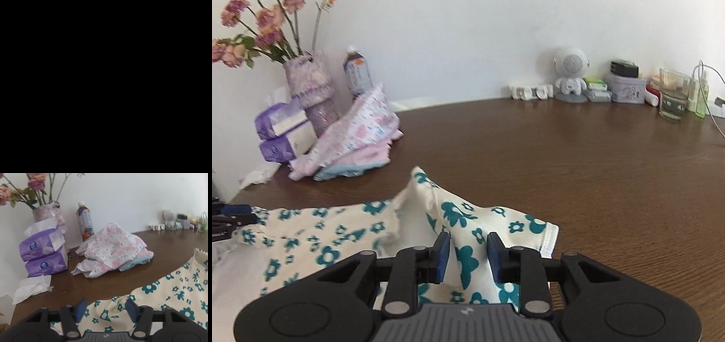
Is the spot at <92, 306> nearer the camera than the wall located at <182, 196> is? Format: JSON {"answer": true}
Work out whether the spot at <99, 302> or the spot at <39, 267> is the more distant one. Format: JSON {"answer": "spot at <39, 267>"}
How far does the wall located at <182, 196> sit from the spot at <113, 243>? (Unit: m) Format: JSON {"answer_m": 0.762}
